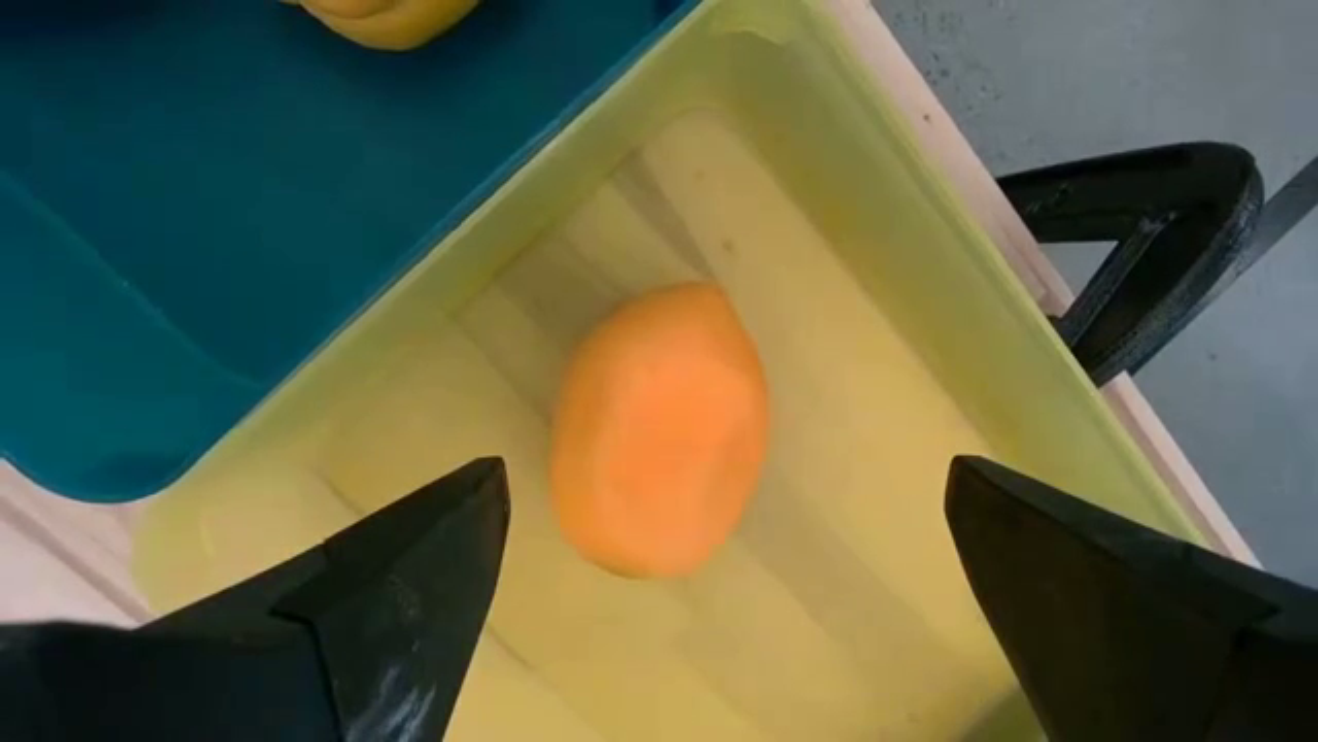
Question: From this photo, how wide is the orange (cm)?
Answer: 5.2

